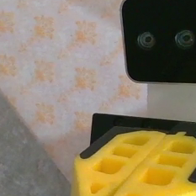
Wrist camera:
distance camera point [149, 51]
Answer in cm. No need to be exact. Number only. 16
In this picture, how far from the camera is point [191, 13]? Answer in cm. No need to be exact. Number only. 15
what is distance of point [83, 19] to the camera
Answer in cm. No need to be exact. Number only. 70
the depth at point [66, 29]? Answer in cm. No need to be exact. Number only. 71
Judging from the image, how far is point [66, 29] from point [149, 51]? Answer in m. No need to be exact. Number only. 0.56
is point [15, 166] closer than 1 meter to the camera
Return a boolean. True
